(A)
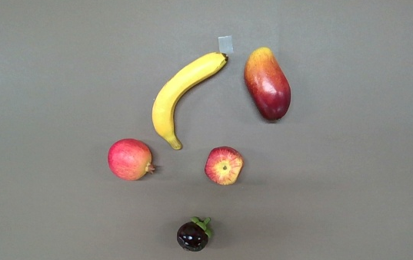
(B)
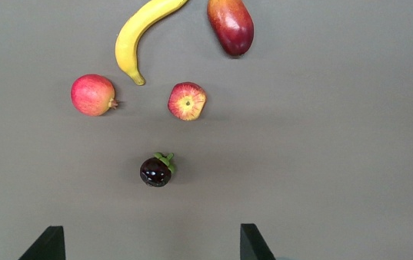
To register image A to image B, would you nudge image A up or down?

Up

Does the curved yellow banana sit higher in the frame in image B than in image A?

Yes

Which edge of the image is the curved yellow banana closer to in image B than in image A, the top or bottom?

Top

